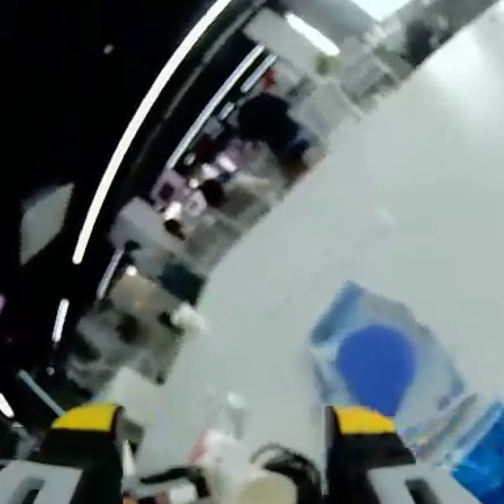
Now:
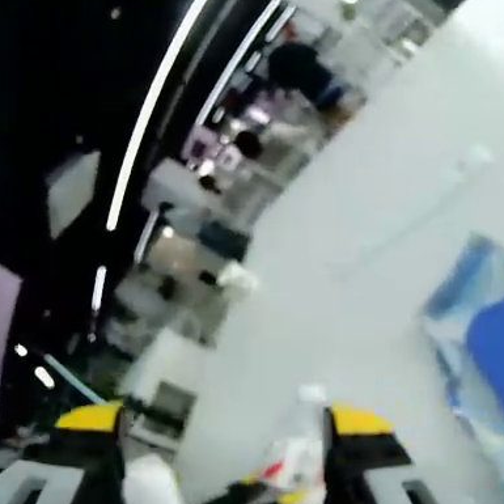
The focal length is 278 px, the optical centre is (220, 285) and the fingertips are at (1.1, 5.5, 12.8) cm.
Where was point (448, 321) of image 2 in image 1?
[325, 345]
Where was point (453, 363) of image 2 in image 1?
[327, 377]
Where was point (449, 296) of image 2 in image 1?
[327, 325]
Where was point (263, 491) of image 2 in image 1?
[192, 471]
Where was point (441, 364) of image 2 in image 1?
[318, 379]
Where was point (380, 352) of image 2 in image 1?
[280, 371]
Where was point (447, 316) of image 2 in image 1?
[325, 341]
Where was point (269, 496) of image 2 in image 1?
[195, 472]
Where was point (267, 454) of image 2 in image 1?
[197, 447]
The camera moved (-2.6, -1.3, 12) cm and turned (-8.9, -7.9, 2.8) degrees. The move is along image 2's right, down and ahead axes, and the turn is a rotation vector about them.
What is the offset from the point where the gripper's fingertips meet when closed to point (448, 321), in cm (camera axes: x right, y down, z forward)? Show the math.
Match in image 1: (325, 345)
Lens distortion: too large to triangulate
Depth by eye: about 18.1 cm
Right of the camera: about 19.9 cm
Down from the camera: about 3.2 cm
From the fingertips = (right, down, depth) - fingertips = (19.9, 3.2, 18.1) - (1.1, 5.5, 12.8) = (18.8, -2.3, 5.3) cm
Between the fingers? no
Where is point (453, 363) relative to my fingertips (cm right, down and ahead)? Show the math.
Match in image 1: (327, 377)
Lens distortion: too large to triangulate
Depth by eye: about 15.9 cm
Right of the camera: about 18.9 cm
Down from the camera: about 6.3 cm
From the fingertips = (right, down, depth) - fingertips = (18.9, 6.3, 15.9) - (1.1, 5.5, 12.8) = (17.8, 0.8, 3.1) cm
Between the fingers? no
